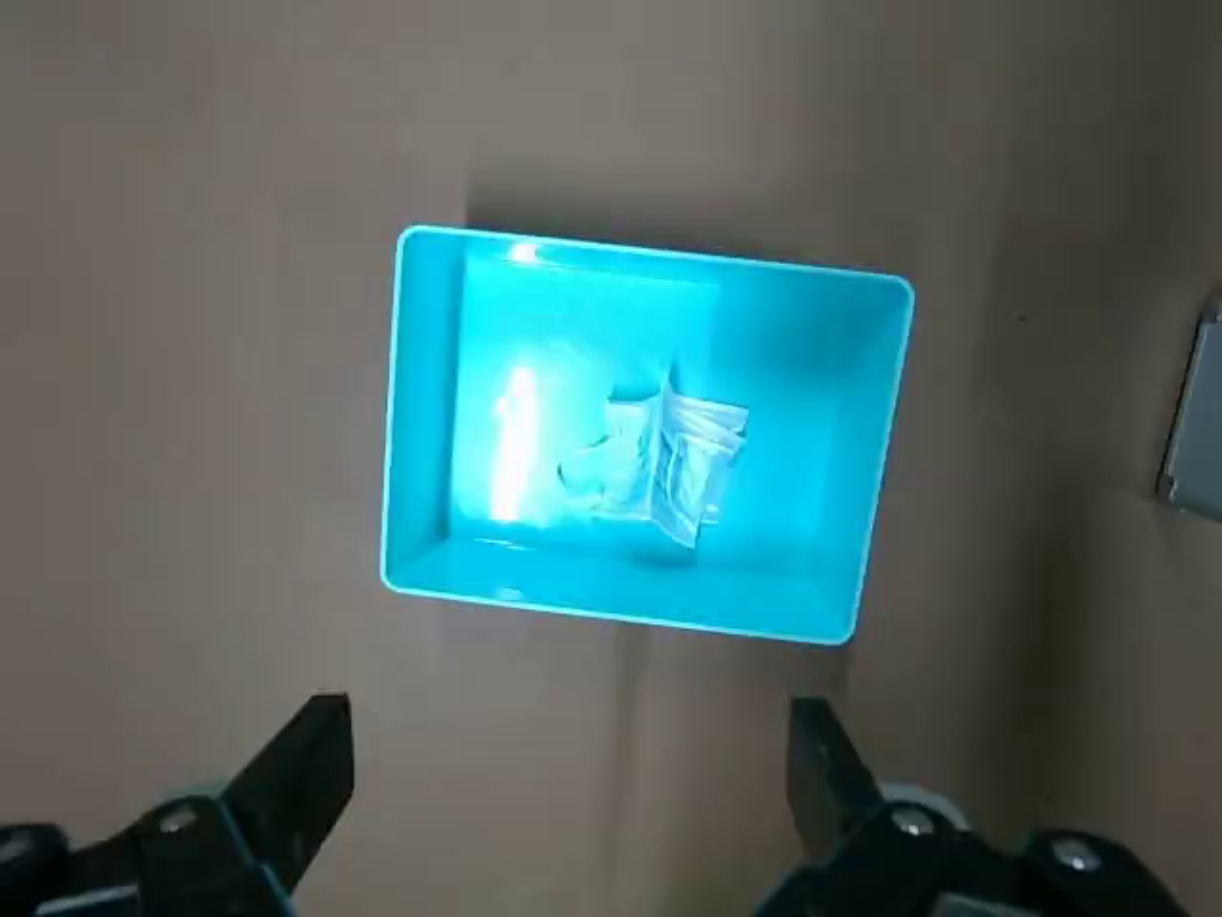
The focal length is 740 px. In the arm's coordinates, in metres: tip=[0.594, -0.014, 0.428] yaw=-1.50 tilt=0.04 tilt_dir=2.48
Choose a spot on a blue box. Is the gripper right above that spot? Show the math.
Blue box: at (611, 595)
Going straight down, the gripper lands at: (629, 446)
Offset right in the image ≈ -0.011 m
Offset up in the image ≈ -0.098 m
Image right, in the arm's axes = (cos(yaw), sin(yaw)) = (cos(-1.50), sin(-1.50)) = (0.071, -0.997)
Image up, in the arm's axes = (-sin(yaw), cos(yaw)) = (0.997, 0.071)
Move = offset right × image right + offset up × image up = -0.011 × (0.071, -0.997) + (-0.098) × (0.997, 0.071) = (-0.098, 0.004) m
Target = tip + move = (0.594, -0.014) + (-0.098, 0.004) = (0.496, -0.010) m
Distance to move = √((-0.098)² + 0.004²) = 0.098 m
Lined up (within 0.02 m)? 0.098 ≥ 0.02, so no
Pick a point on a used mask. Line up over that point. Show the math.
Used mask: at (659, 469)
Going straight down, the gripper lands at: (629, 446)
Offset right in the image ≈ 0.024 m
Offset up in the image ≈ -0.017 m
Image right, in the arm's axes = (cos(yaw), sin(yaw)) = (cos(-1.50), sin(-1.50)) = (0.071, -0.997)
Image up, in the arm's axes = (-sin(yaw), cos(yaw)) = (0.997, 0.071)
Move = offset right × image right + offset up × image up = 0.024 × (0.071, -0.997) + (-0.017) × (0.997, 0.071) = (-0.015, -0.025) m
Target = tip + move = (0.594, -0.014) + (-0.015, -0.025) = (0.579, -0.039) m
Distance to move = √((-0.015)² + (-0.025)²) = 0.029 m
Lined up to begin with (within 0.02 m)? 0.029 ≥ 0.02, so no
